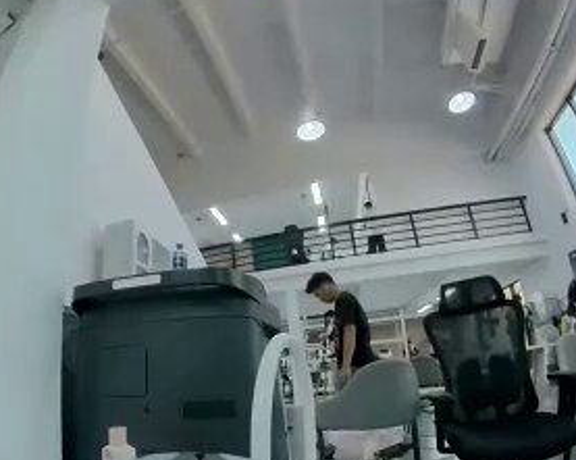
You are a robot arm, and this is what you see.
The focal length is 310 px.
> How much distance separates the camera from the point at (369, 123)?
6.36 meters
> Where in the image can you see the upper-level railing?
(419, 221)
> does the point at (298, 67) exceed 2.9 meters in distance from the camera
Yes
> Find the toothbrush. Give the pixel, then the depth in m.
The camera can't see the toothbrush from here.
